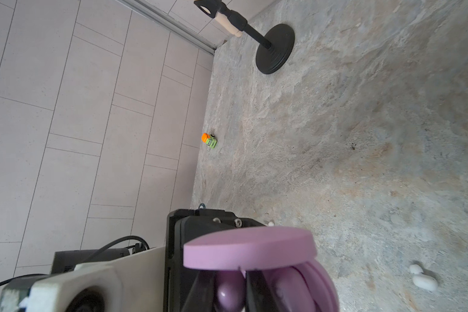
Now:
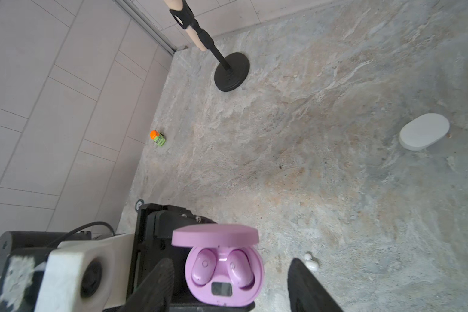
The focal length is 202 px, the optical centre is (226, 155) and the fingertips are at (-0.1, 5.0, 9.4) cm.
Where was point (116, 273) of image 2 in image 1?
[131, 302]
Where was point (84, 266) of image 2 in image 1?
[61, 303]
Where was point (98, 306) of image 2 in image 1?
out of view
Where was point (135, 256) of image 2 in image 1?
[167, 274]
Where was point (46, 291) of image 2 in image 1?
out of view
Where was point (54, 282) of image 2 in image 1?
out of view
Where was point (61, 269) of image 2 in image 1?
[39, 307]
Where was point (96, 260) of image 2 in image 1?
[88, 291]
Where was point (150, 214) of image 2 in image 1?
[177, 222]
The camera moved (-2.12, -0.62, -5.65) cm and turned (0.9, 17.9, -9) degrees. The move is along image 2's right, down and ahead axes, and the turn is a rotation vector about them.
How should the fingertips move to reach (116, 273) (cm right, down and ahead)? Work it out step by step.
In image 1: (131, 302)
Lens distortion: small
With the camera's turn undone = (131, 302) rotated by (-0.9, -17.9, 9) degrees = (3, 320)
Disparity in x = 3 - 116 = -113 px
Pixels from centre = 3 - 226 = -223 px
Depth = (focal length * move right - pixels from centre * move ahead) / disparity = (202 * (-2.12) - (-223) * (-5.65)) / (-113) = (-428.24 - 1259.95) / (-113) = -1688.19 / (-113) = 14.9 cm
Right of the camera ~ -8.0 cm
Down from the camera ~ 8.1 cm
Offset = (right, down, depth) - fingertips = (-8.0, 8.1, 14.9) - (-0.1, 5.0, 9.4) = (-7.9, 3.1, 5.5) cm
Between the fingers? no
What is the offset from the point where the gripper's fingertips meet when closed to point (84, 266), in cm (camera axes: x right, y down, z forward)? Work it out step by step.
In image 1: (61, 303)
Lens distortion: small
With the camera's turn undone = (61, 303) rotated by (-0.9, -17.9, 9) degrees = (-130, 331)
Disparity in x = -130 - 84 = -214 px
Pixels from centre = -130 - 226 = -356 px
Depth = (focal length * move right - pixels from centre * move ahead) / disparity = (202 * (-2.12) - (-356) * (-5.65)) / (-214) = (-428.24 - 2011.4) / (-214) = -2439.64 / (-214) = 11.4 cm
Right of the camera ~ -8.0 cm
Down from the camera ~ 5.8 cm
Offset = (right, down, depth) - fingertips = (-8.0, 5.8, 11.4) - (-0.1, 5.0, 9.4) = (-7.9, 0.8, 2.0) cm
Between the fingers? no
